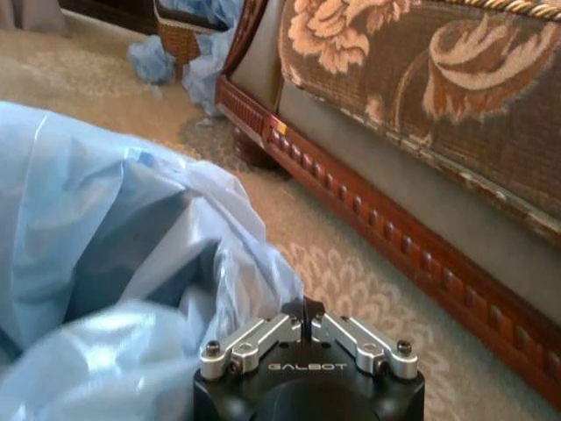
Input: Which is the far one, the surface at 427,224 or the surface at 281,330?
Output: the surface at 427,224
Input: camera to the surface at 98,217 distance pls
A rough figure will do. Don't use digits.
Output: twenty-one centimetres
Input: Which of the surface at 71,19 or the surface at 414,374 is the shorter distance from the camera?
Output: the surface at 414,374
